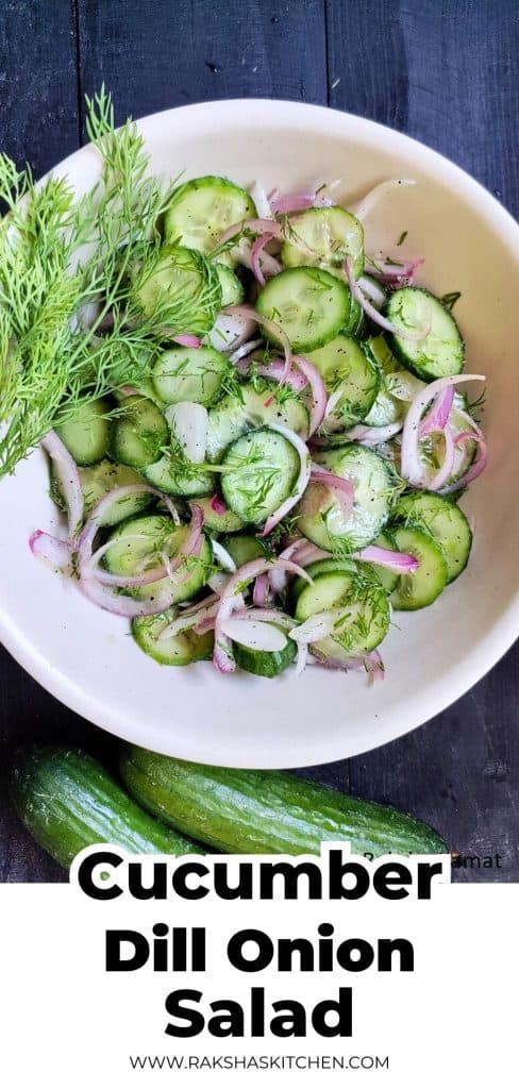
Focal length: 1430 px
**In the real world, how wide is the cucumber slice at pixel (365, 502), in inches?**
About 1.7 inches

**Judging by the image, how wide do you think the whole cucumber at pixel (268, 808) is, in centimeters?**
About 3.5 centimeters

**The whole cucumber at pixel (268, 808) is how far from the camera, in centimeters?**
About 62.3 centimeters

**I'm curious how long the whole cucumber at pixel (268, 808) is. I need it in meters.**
About 0.142 meters

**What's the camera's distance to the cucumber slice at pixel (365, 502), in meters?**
About 0.565 meters

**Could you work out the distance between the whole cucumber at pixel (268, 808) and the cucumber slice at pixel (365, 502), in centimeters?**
About 14.9 centimeters

